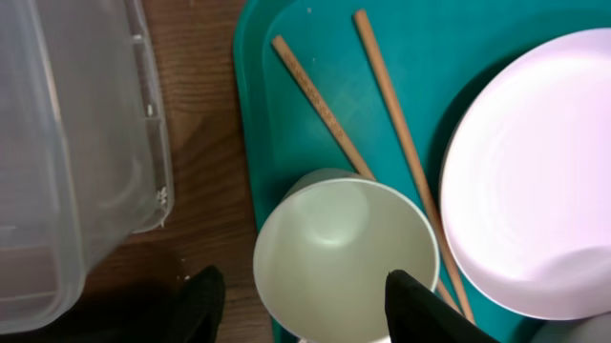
(1) In the wrist camera image, does the cup located at (347, 232) need to be moved right or left to be at the teal tray located at (451, 41)?
Solution: right
(2) In the image, to move the teal tray located at (451, 41) to the cup located at (347, 232), is the direction down or up?
Solution: down
